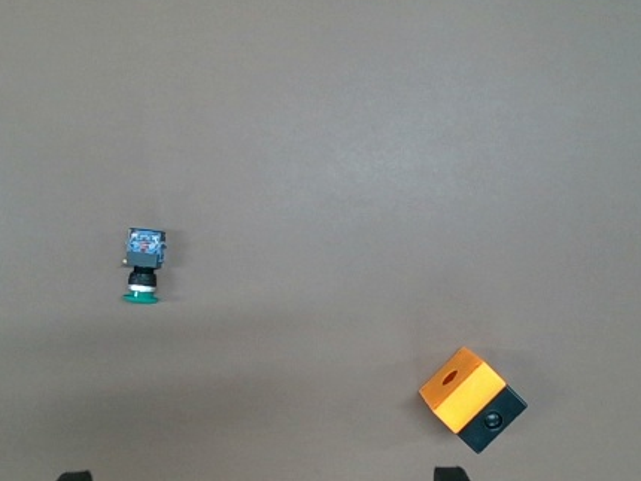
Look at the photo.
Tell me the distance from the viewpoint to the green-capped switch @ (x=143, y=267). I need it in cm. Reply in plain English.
About 60.9 cm.
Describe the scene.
A plain grey surface is seen from above with two objects on it. On the left is a small push-button switch with a green cap and a bluish body, and at the lower right is a yellow-orange and black box with a hole in it. Two dark gripper tips show at the bottom edge.
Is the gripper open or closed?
Open, fingers wide apart
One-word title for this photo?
Components
